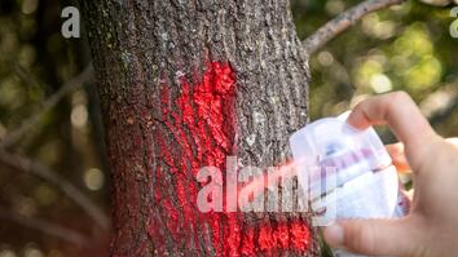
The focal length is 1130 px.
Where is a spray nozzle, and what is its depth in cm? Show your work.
Location: (334, 154)
Endpoints: (294, 162), (383, 145)
Size in the image = sqrt((383 - 294)^2 + (162 - 145)^2) = 91 px
Real size ≈ 6.4 cm
Distance = focal length * real size / size in the image = 1130 * 6.4 / 91 = 79.5 cm
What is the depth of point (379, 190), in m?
0.79
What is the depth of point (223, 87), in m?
0.83
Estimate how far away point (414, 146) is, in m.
0.78
